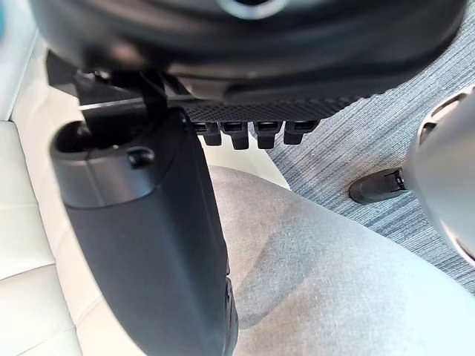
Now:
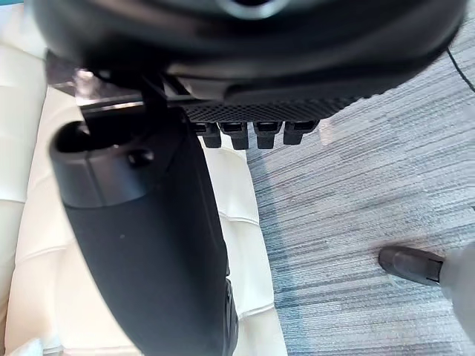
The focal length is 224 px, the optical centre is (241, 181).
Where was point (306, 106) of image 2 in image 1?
on the gripper
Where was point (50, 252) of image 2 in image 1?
hidden
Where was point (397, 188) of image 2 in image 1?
[414, 95]
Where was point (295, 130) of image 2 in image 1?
on the gripper
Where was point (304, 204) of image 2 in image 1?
[326, 150]
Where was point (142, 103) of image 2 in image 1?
on the gripper
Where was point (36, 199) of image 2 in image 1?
[71, 248]
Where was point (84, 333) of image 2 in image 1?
hidden
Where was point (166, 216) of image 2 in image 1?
on the gripper
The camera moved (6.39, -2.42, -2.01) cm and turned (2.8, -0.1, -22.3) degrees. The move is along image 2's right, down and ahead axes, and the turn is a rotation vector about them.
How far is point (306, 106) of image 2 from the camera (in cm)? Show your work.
Match in image 1: it moves with the camera, so can't triangulate
Estimated depth: about 6.9 cm
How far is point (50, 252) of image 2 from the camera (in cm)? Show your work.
Match in image 1: hidden, so can't triangulate
Estimated depth: about 43.5 cm
